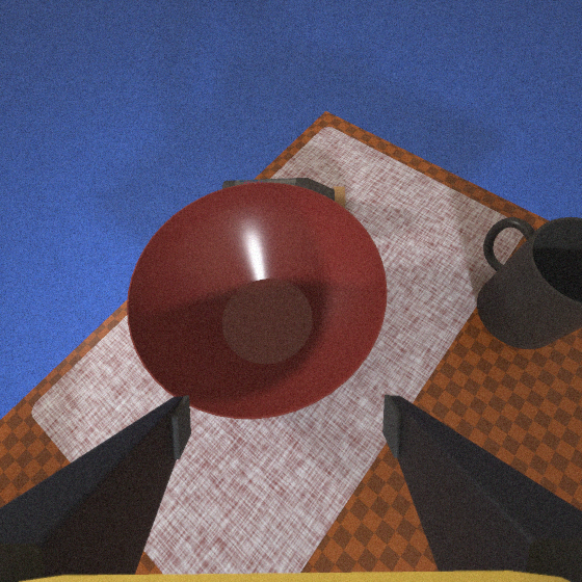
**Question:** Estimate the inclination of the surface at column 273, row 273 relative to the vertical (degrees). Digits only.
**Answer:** 48

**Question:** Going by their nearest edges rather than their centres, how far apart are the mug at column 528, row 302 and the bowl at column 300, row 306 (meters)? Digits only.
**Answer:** 0.12

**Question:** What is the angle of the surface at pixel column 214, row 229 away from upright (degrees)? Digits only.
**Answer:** 32

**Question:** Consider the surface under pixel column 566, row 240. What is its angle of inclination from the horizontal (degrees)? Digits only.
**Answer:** 90

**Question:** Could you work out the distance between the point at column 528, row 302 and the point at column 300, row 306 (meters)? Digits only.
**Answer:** 0.23

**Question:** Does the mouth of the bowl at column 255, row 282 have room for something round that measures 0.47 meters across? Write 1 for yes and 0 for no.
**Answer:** 0

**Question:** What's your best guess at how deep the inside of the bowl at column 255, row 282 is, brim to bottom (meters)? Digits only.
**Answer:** 0.09

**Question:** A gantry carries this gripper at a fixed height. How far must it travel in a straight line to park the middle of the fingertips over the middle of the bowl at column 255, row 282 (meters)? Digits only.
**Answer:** 0.14

